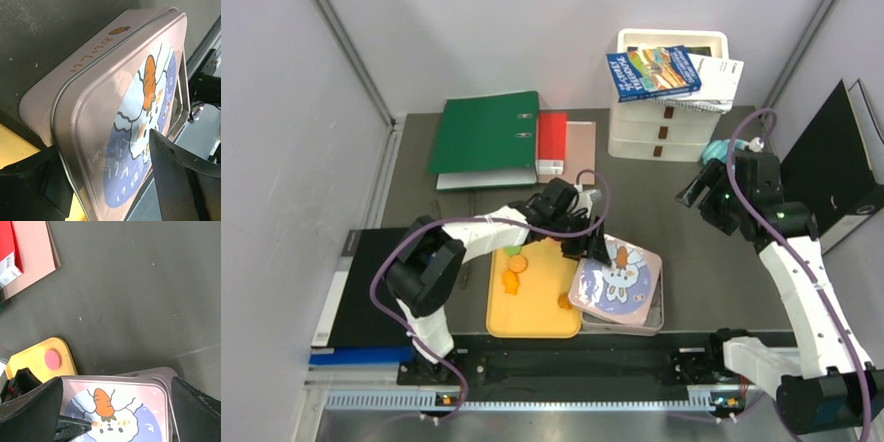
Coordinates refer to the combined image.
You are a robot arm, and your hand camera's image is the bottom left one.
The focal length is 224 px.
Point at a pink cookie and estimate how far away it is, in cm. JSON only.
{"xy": [53, 359], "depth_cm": 46.7}
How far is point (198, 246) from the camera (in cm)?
30.1
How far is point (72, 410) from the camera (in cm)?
35.2
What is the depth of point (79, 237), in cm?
38.9
